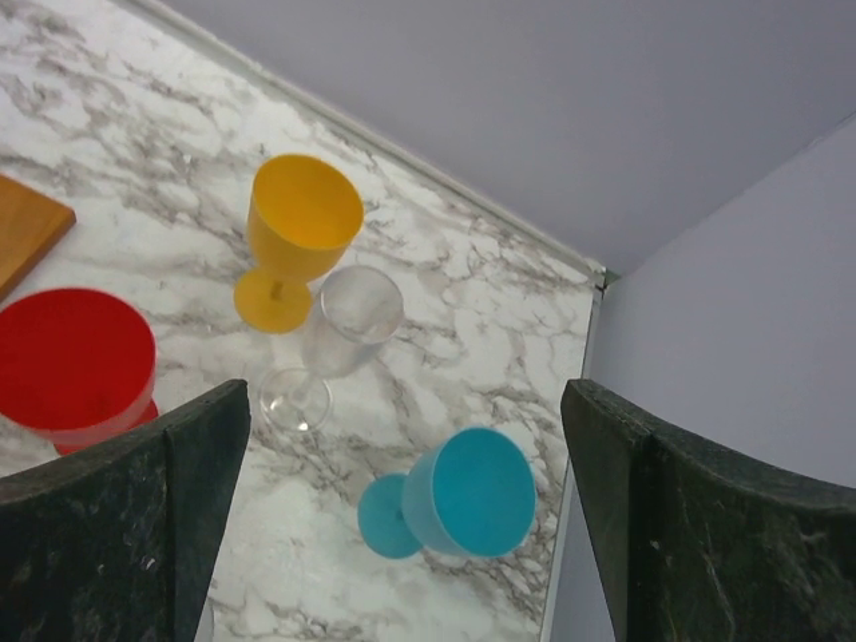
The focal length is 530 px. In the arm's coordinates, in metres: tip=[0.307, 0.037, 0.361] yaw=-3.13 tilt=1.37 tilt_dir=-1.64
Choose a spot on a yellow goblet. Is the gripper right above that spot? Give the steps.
Yellow goblet: at (304, 221)
Where the gripper would land: (246, 523)
Error right in the image: about 0.000 m
Error up in the image: about 0.224 m
Image right, in the arm's axes = (cos(yaw), sin(yaw)) = (cos(-3.13), sin(-3.13)) = (-1.000, -0.012)
Image up, in the arm's axes = (-sin(yaw), cos(yaw)) = (0.012, -1.000)
Move = error right * image right + error up * image up = 0.000 * (-1.000, -0.012) + 0.224 * (0.012, -1.000) = (0.003, -0.224) m
Goal = tip + move = (0.307, 0.037) + (0.003, -0.224) = (0.310, -0.187) m
Distance to move = sqrt(0.003^2 + (-0.224)^2) = 0.224 m
Lined up (within 0.02 m)? 0.224 >= 0.02, so no
